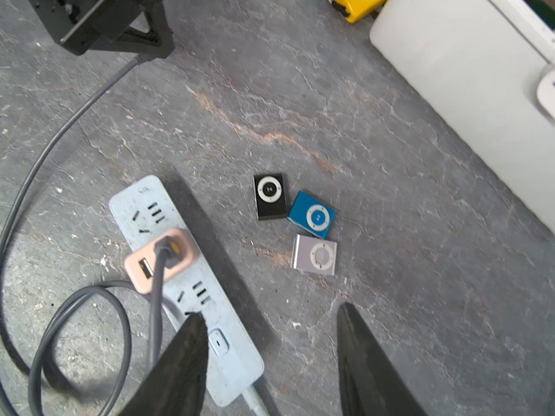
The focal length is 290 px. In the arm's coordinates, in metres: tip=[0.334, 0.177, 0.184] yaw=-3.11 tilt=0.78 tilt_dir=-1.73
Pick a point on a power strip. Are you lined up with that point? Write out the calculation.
Power strip: pixel (143, 209)
Spot straight below the gripper: (233, 292)
Offset right in the picture ~ -0.079 m
Offset up in the picture ~ 0.062 m
Picture right, in the arm's axes = (cos(yaw), sin(yaw)) = (cos(-3.11), sin(-3.11)) = (-1.000, -0.032)
Picture up, in the arm's axes = (-sin(yaw), cos(yaw)) = (0.032, -1.000)
Move = offset right * picture right + offset up * picture up = -0.079 * (-1.000, -0.032) + 0.062 * (0.032, -1.000) = (0.081, -0.059) m
New position = tip + move = (0.334, 0.177) + (0.081, -0.059) = (0.415, 0.118) m
Distance to move = sqrt(0.081**2 + (-0.059)**2) = 0.100 m
Lined up (within 0.02 m)? 0.100 >= 0.02, so no
